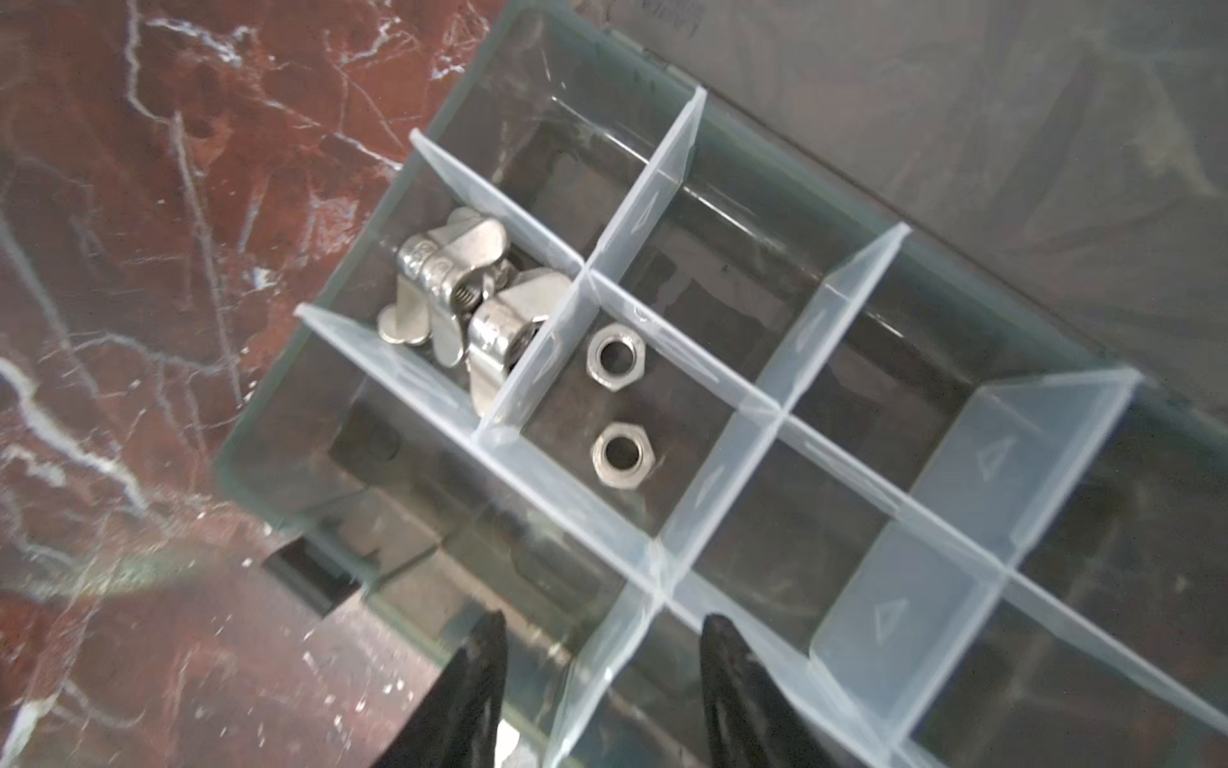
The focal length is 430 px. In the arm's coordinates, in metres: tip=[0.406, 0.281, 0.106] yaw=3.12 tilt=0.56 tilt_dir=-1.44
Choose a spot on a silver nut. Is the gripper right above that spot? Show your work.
Silver nut: pixel (616, 345)
Spot straight below the gripper: (614, 531)
Gap right in the picture ≈ 0.001 m
Gap up in the picture ≈ 0.075 m
Picture right, in the arm's axes = (cos(yaw), sin(yaw)) = (cos(3.12), sin(3.12)) = (-1.000, 0.022)
Picture up, in the arm's axes = (-sin(yaw), cos(yaw)) = (-0.022, -1.000)
Move = gap right × picture right + gap up × picture up = 0.001 × (-1.000, 0.022) + 0.075 × (-0.022, -1.000) = (-0.003, -0.075) m
Target = tip + move = (0.406, 0.281) + (-0.003, -0.075) = (0.403, 0.206) m
Distance to move = √((-0.003)² + (-0.075)²) = 0.075 m
Lined up (within 0.02 m)? 0.075 ≥ 0.02, so no
